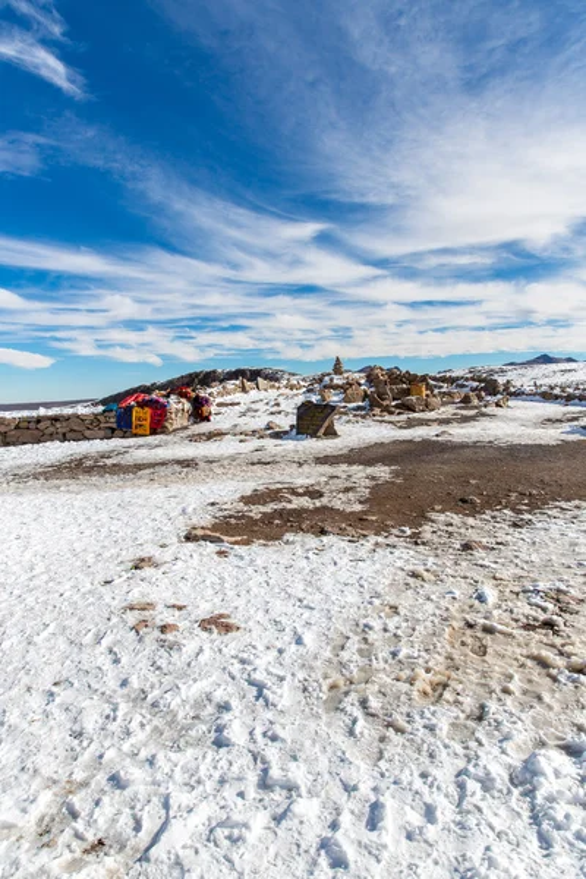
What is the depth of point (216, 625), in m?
4.113
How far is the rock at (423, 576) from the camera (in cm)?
493.0
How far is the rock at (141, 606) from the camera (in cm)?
448.4
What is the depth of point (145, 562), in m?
5.545
